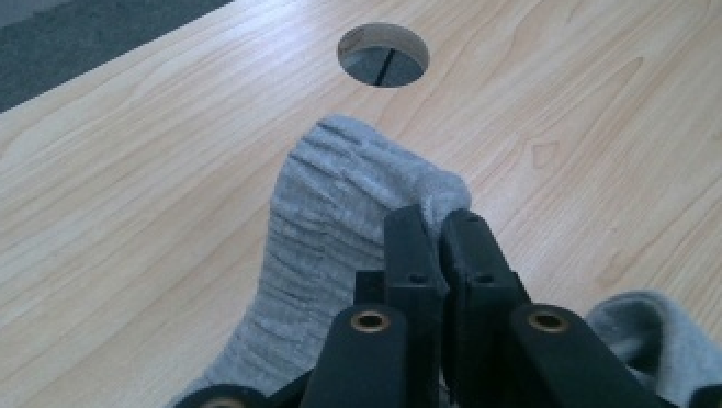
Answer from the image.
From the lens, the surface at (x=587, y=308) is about 0.187 meters away.
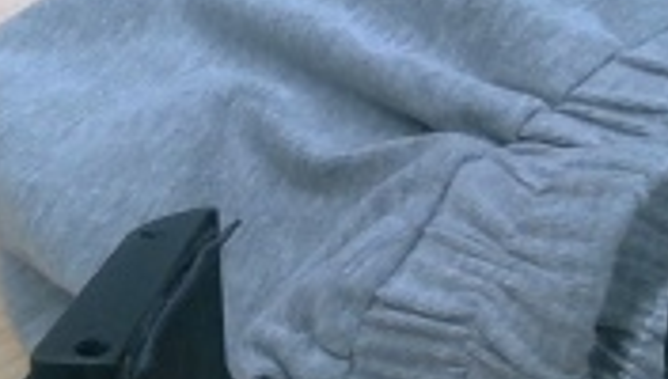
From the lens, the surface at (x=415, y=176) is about 0.150 meters away.
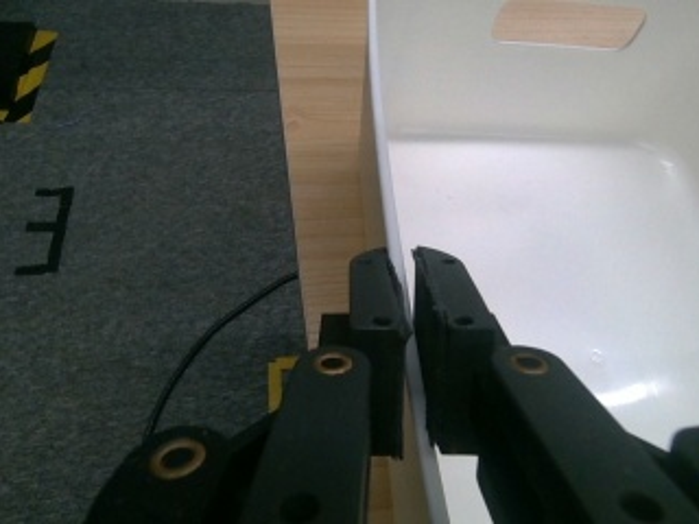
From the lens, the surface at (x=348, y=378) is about 0.067 meters away.
